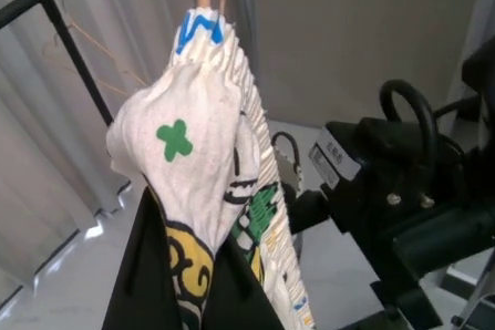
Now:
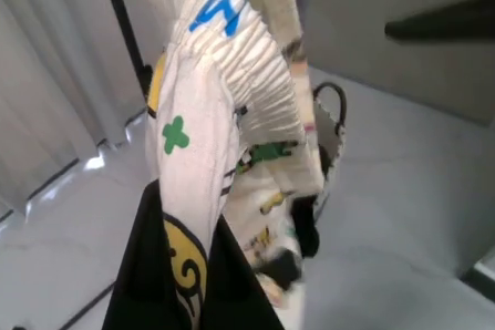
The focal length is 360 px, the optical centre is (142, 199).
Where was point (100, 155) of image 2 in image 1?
[98, 224]
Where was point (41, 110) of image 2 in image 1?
[40, 190]
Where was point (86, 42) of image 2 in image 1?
[74, 127]
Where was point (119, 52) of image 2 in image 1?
[103, 131]
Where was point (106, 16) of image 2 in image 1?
[89, 103]
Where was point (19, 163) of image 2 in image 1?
[24, 240]
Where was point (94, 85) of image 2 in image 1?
[85, 162]
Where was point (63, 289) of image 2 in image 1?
out of view
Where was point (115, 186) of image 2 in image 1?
[115, 250]
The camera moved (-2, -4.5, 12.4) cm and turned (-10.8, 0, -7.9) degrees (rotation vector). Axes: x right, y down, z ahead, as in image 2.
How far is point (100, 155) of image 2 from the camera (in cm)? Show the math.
In image 1: (98, 224)
Lens distortion: small
Corrected for the turn = (98, 224) rotated by (10.8, 0, 7.9) degrees = (99, 150)
Parallax in y = 150 - 155 = -5 px, too small to triangulate
Estimated depth ≈ 166.3 cm
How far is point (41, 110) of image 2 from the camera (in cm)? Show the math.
In image 1: (40, 190)
Lens distortion: small
Corrected for the turn = (40, 190) rotated by (10.8, 0, 7.9) degrees = (44, 107)
Parallax in x = 44 - 41 = 3 px, too small to triangulate
Estimated depth ≈ 146.1 cm
